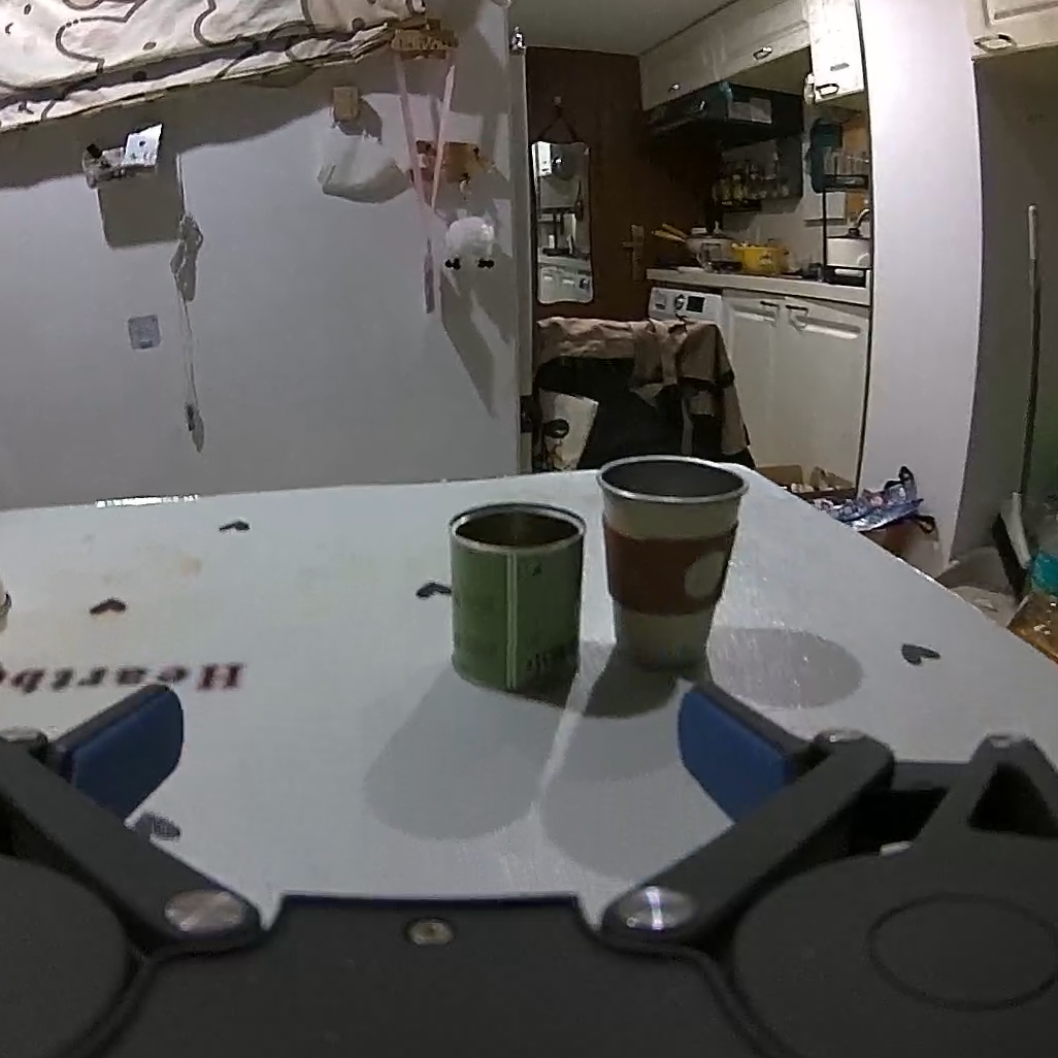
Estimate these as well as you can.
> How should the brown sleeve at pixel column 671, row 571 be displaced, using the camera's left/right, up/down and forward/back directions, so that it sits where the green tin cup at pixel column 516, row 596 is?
0.082 m left, 0.011 m down, 0.004 m back
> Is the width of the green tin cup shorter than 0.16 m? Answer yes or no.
Yes
